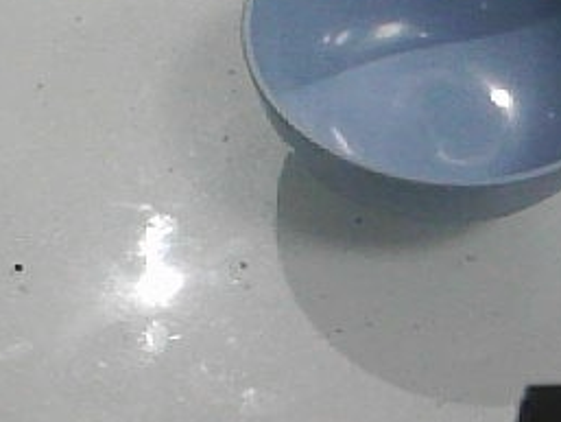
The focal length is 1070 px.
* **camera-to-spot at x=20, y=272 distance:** 37 centimeters
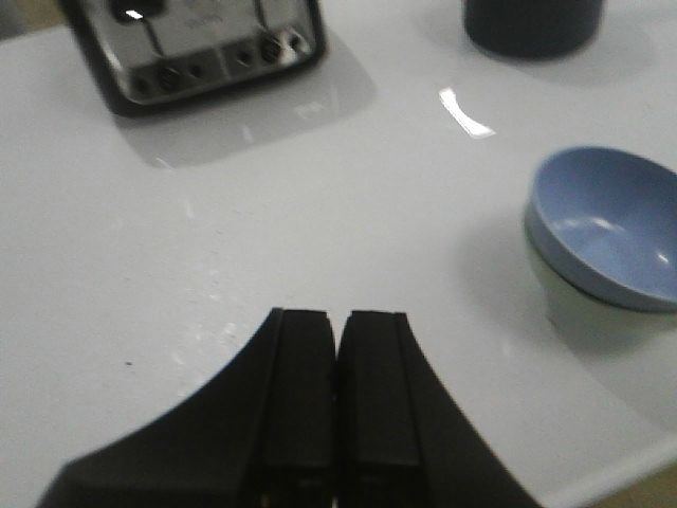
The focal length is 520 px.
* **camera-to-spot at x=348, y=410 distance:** 9 centimeters
